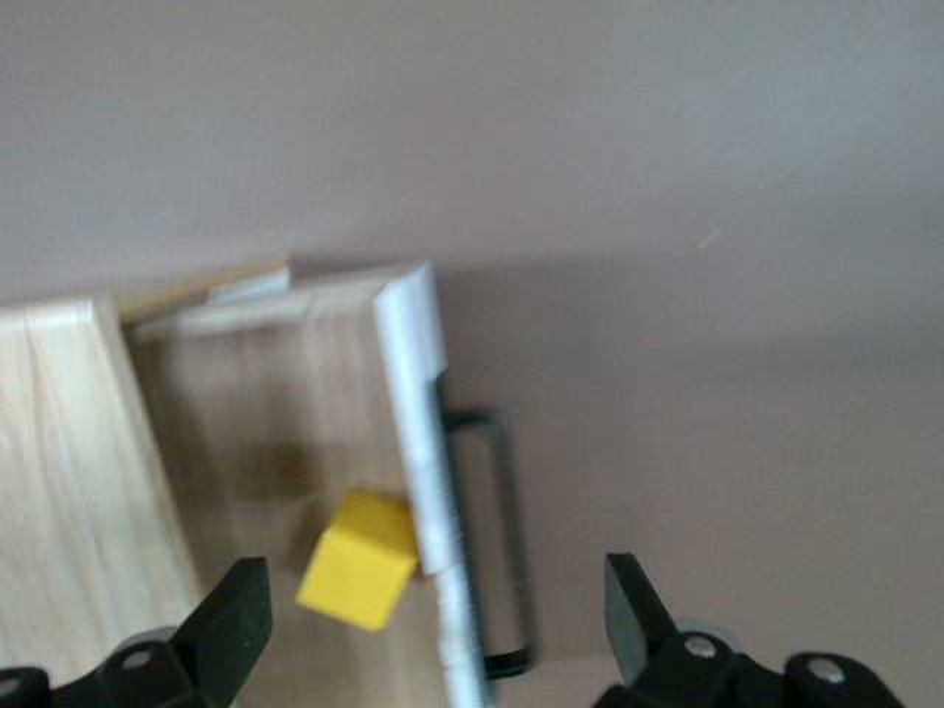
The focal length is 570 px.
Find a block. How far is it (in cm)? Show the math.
Position in the image: (359, 562)
Edges: (318, 538), (412, 577)
Span in pixels = √((412 − 318)² + (577 − 538)²) = 102 px
Real span ≈ 6.0 cm
Distance from the camera = focal length × real span / span in pixels = 570 × 6.0 / 102 = 33.5 cm
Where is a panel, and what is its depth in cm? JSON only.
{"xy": [415, 385], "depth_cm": 26.8}
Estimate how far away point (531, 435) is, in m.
0.465
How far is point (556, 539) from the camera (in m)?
0.487
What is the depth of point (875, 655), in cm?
48.2
